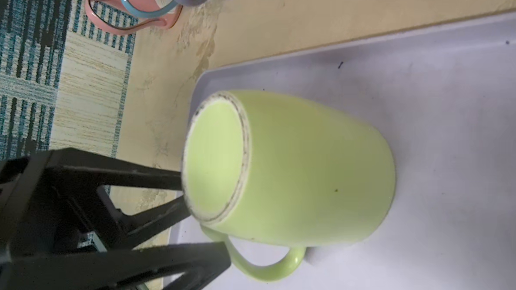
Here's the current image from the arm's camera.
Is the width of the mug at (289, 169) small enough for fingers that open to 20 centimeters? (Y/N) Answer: Y.
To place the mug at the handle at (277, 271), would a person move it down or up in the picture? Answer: Down.
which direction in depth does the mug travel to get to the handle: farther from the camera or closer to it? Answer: Farther.
